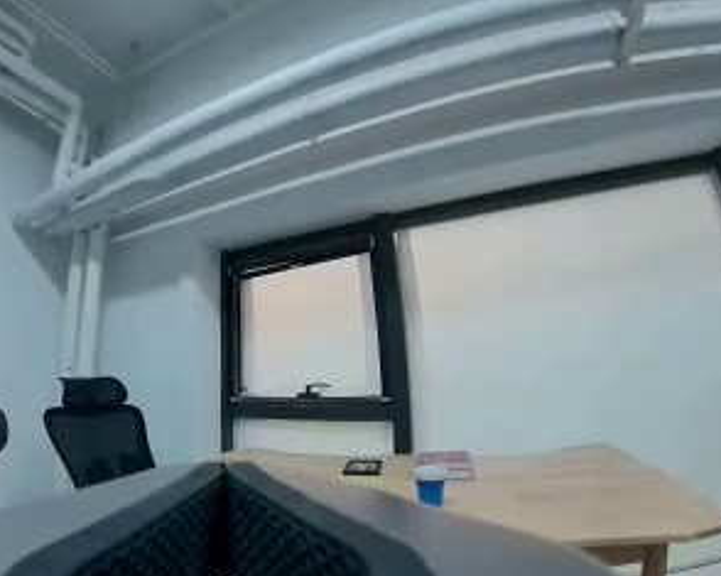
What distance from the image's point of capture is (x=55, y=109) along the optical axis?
1.65 meters

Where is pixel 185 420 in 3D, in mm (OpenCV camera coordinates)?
(-828, 676, 1621)

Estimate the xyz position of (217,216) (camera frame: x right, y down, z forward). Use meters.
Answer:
(-0.744, -0.385, 1.830)

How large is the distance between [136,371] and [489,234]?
1.97m

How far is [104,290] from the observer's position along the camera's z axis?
195.7 cm

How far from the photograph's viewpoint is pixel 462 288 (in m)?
1.79

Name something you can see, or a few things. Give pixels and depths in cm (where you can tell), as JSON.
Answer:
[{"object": "wooden table", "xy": [548, 498]}, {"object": "blue paper cup", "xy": [427, 484], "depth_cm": 79.6}]

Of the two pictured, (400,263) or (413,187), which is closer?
(413,187)

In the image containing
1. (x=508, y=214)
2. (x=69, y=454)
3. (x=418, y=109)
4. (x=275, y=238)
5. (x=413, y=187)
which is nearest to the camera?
(x=69, y=454)

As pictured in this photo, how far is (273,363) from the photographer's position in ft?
6.36

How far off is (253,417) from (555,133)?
75.20 inches

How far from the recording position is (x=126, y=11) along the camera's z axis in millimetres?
1699

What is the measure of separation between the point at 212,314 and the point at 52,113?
171.3cm

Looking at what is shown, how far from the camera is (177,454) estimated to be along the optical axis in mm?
1585

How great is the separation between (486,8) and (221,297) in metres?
1.79

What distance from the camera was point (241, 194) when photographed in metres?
1.82

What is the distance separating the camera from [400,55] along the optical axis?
1.12 meters

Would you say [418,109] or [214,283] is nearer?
[418,109]
